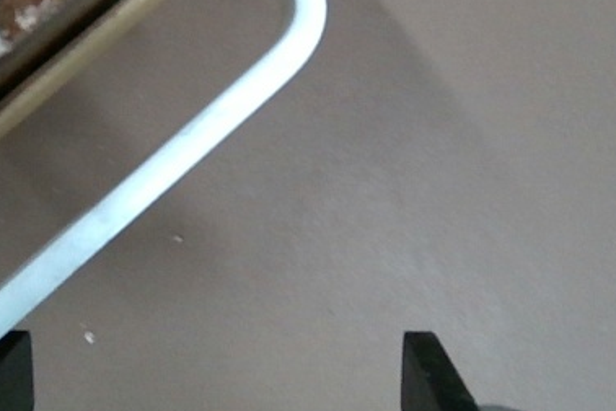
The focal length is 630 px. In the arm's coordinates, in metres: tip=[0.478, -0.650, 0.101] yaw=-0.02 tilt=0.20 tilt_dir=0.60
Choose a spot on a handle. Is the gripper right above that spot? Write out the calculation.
Handle: pixel (201, 141)
Where the gripper would land: (190, 283)
Gap right in the picture ≈ -0.005 m
Gap up in the picture ≈ 0.058 m
Picture right, in the arm's axes = (cos(yaw), sin(yaw)) = (cos(-0.02), sin(-0.02)) = (1.000, -0.020)
Picture up, in the arm's axes = (-sin(yaw), cos(yaw)) = (0.020, 1.000)
Move = gap right × picture right + gap up × picture up = -0.005 × (1.000, -0.020) + 0.058 × (0.020, 1.000) = (-0.004, 0.058) m
Goal = tip + move = (0.478, -0.650) + (-0.004, 0.058) = (0.474, -0.592) m
Length of the move = √((-0.004)² + 0.058²) = 0.058 m
Lined up (within 0.02 m)? 0.058 ≥ 0.02, so no
